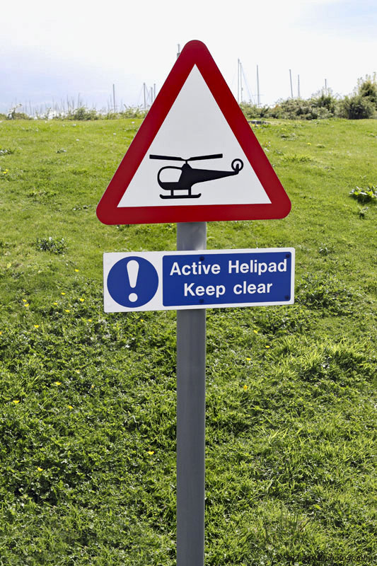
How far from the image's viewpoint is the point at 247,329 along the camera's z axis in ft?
16.0

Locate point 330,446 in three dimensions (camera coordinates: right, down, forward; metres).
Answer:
(0.98, 1.13, 3.44)

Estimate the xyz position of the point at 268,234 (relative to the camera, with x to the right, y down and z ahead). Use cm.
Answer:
(104, -63, 650)

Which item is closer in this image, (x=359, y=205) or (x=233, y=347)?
(x=233, y=347)

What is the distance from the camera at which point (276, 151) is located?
9742 millimetres

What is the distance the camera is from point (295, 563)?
2.68 metres

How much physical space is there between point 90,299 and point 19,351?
3.16 feet

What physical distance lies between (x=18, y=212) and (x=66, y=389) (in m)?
3.57

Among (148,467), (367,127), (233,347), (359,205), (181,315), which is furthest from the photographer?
(367,127)

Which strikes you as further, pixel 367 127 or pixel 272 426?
pixel 367 127

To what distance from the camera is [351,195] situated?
784 cm

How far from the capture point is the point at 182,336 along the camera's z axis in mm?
1741

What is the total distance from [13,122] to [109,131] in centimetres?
247

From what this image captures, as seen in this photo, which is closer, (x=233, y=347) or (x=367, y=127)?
(x=233, y=347)

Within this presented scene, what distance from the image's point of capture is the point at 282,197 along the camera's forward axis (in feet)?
6.09

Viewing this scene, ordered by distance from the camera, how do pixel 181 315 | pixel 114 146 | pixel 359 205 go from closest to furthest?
pixel 181 315 → pixel 359 205 → pixel 114 146

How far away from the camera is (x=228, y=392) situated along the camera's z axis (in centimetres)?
401

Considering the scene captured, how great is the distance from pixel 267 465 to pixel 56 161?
6680mm

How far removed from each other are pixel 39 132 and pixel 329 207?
6.41 meters

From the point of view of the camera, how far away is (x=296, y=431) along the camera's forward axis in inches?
141

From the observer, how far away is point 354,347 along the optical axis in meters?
4.56

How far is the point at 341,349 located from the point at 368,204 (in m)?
3.86

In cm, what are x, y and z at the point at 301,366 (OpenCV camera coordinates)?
(97, 72, 429)
